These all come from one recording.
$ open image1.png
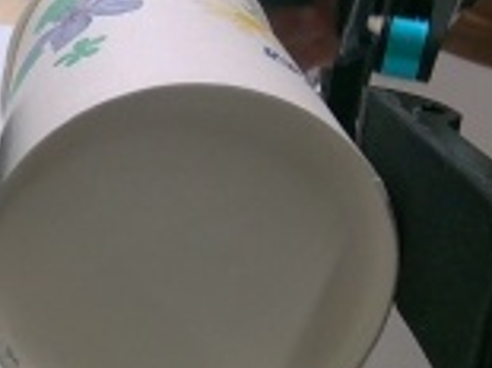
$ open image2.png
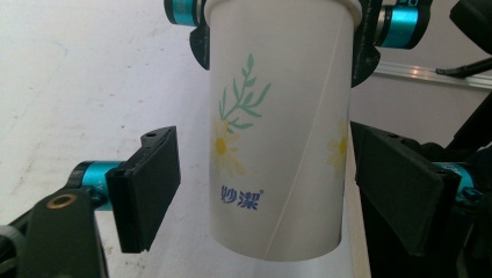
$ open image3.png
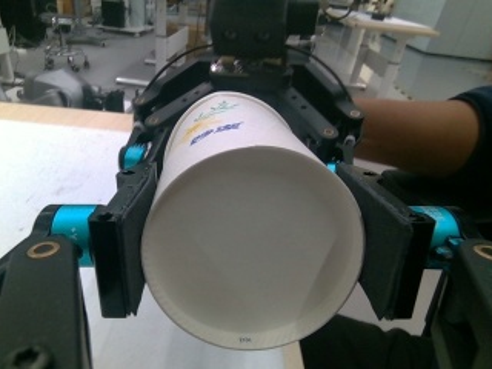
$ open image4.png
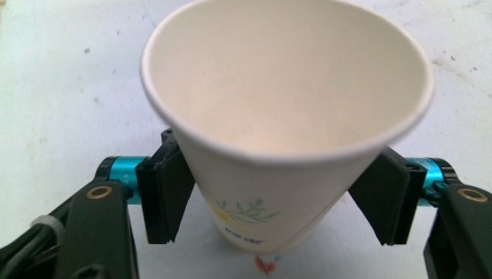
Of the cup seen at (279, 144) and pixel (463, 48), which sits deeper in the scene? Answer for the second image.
pixel (463, 48)
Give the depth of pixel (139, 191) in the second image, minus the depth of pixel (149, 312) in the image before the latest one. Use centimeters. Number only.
-15.6
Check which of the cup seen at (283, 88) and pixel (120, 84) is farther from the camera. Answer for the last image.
pixel (120, 84)
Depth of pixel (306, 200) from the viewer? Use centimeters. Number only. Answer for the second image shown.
6.9
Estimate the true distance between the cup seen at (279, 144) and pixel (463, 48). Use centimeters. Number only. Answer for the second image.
147.1
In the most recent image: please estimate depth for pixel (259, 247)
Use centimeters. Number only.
8.6
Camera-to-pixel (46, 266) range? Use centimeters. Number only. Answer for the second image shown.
4.7
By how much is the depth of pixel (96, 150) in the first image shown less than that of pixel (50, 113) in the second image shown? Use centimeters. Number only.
16.5
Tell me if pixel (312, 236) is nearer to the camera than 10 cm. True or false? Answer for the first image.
true
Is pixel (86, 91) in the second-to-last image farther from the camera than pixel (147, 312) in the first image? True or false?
true
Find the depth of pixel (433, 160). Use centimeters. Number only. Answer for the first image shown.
9.2
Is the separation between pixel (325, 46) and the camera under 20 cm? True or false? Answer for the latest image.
true
